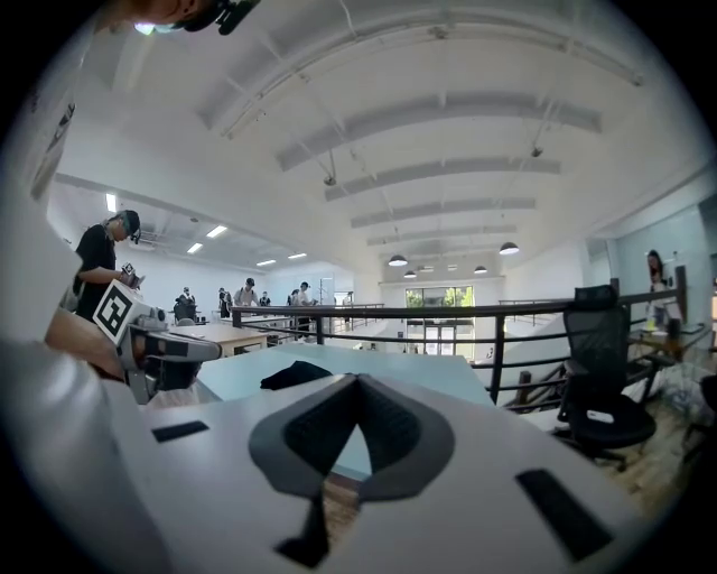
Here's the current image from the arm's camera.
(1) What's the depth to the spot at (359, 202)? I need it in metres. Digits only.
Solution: 4.283
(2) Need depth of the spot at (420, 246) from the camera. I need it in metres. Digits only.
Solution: 6.306
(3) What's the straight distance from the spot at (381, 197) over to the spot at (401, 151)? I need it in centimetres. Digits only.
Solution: 147.3
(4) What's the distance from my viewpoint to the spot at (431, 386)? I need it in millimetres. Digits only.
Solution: 567
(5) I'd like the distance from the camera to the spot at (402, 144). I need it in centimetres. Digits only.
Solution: 240.1
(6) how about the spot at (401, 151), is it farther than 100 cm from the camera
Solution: yes
